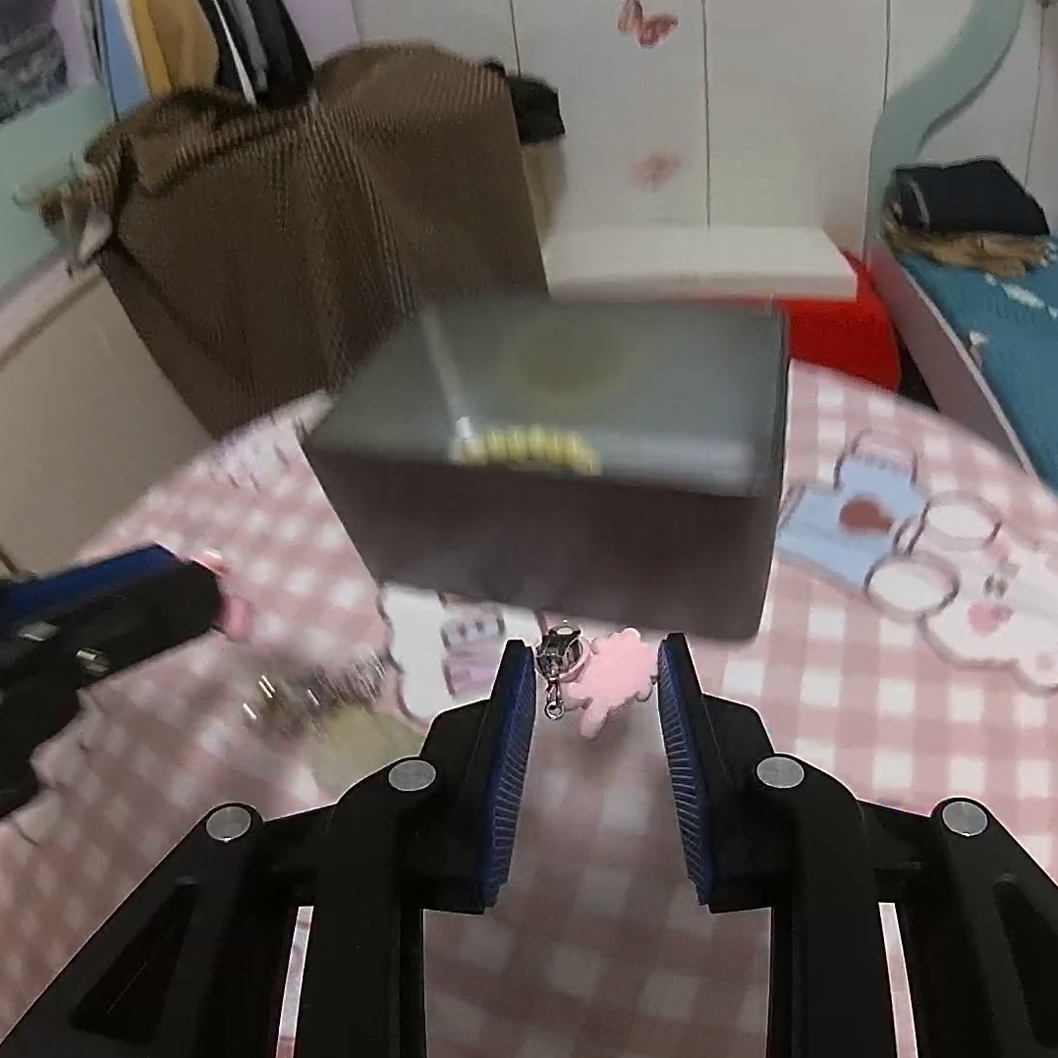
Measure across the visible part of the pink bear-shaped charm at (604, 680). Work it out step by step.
Physical size ≈ 2.3 cm
Endpoints: (569, 707), (652, 646)
Size in the image = sqrt((652 - 569)^2 + (707 - 646)^2) = 103 px
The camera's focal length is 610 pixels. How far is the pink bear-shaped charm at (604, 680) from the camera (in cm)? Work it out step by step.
Distance from the camera = focal length * physical size / size in the image = 610 * 2.3 / 103 = 13.6 cm
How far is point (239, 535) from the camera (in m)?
0.248
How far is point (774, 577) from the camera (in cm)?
20.0
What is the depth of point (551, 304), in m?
0.217
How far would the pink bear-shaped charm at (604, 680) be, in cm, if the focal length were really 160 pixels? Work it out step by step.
Distance from the camera = focal length * physical size / size in the image = 160 * 2.3 / 103 = 3.6 cm
